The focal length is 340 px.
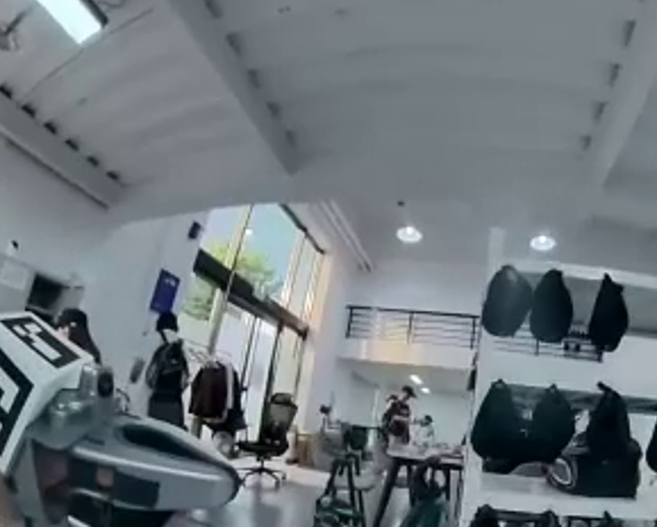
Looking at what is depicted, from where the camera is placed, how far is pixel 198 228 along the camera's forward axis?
437.4cm

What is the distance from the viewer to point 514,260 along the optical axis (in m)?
1.170

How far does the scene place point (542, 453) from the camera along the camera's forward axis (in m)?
0.802

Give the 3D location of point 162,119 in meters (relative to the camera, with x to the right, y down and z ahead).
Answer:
(-1.146, -1.011, 2.460)

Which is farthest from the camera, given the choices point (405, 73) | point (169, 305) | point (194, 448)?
point (169, 305)

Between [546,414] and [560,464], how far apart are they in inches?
13.49

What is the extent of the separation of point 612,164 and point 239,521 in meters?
3.707

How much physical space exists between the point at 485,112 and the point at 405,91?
44.5 cm

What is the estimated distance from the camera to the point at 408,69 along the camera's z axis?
1776 mm

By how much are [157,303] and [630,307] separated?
4111 mm

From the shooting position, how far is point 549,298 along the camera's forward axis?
1.012m

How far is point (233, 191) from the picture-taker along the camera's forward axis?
9.001 ft

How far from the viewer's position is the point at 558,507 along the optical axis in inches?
28.33

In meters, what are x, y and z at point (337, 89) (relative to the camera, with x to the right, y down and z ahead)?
(0.012, -0.977, 2.012)

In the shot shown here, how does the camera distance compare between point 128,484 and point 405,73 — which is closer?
point 128,484

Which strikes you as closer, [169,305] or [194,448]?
[194,448]

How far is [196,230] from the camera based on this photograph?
14.247 feet
